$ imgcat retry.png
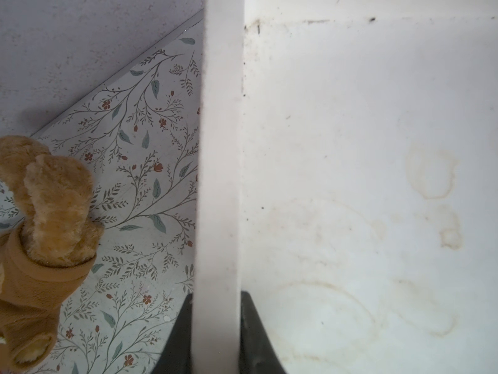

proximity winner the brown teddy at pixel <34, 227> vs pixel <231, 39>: pixel <231, 39>
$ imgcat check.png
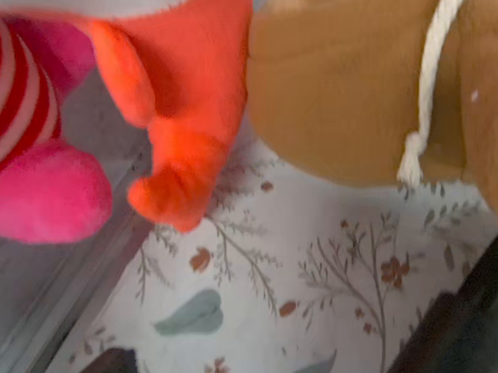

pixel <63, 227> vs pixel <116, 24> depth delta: 4.0 cm
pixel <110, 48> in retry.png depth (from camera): 32.6 cm
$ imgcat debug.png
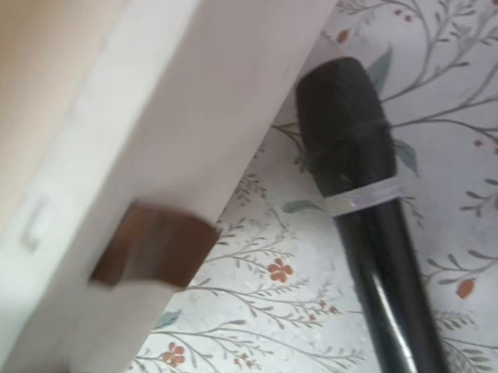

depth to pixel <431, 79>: 19.2 cm
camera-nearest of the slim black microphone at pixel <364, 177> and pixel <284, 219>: the slim black microphone at pixel <364, 177>
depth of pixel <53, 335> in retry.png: 22.6 cm
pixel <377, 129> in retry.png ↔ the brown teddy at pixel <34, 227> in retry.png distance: 35.0 cm
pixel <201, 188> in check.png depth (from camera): 20.2 cm
